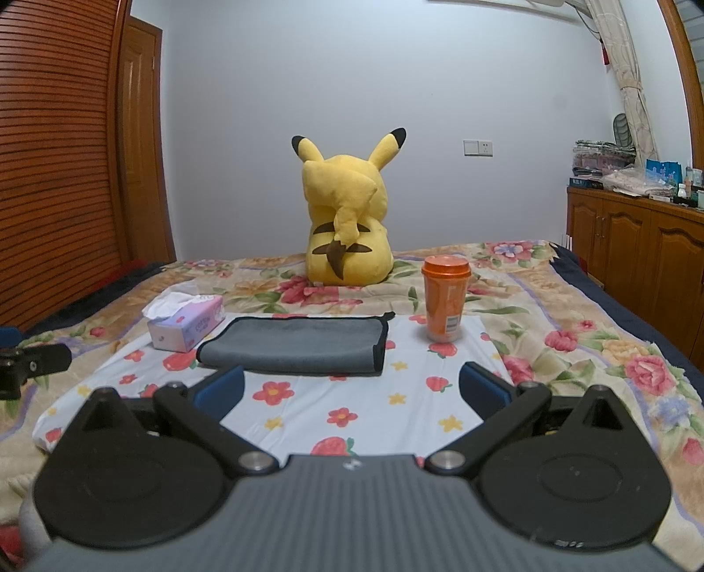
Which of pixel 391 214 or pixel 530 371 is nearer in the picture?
pixel 530 371

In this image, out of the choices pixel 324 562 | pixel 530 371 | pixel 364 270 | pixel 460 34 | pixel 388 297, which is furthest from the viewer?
pixel 460 34

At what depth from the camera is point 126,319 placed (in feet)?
2.199

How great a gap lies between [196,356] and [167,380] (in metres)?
0.066

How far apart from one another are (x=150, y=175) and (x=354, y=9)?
5.320ft

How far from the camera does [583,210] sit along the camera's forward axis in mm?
1463

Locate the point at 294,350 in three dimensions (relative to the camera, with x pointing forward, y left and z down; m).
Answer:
(0.499, 0.095, 0.097)

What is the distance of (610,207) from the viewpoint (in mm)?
1191

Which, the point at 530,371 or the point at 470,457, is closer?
the point at 470,457

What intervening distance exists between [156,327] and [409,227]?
5.052ft

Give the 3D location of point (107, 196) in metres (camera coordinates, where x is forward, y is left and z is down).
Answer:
(0.846, 0.848, -0.319)

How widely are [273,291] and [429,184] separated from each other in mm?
1245

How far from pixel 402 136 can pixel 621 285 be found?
122.6 cm

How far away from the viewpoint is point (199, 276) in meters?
0.997

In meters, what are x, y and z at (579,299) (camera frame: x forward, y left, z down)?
(0.668, -0.556, 0.026)

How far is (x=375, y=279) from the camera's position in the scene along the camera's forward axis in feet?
2.879

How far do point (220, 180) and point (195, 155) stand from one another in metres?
0.264

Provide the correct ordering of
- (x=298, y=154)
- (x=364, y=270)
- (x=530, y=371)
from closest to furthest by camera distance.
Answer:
(x=530, y=371), (x=364, y=270), (x=298, y=154)

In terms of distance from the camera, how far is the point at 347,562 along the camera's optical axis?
0.113ft

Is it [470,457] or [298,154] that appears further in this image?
[298,154]

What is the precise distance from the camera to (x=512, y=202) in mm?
1707

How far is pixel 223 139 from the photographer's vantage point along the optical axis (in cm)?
173.8

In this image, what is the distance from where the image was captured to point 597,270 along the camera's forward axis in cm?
137.4
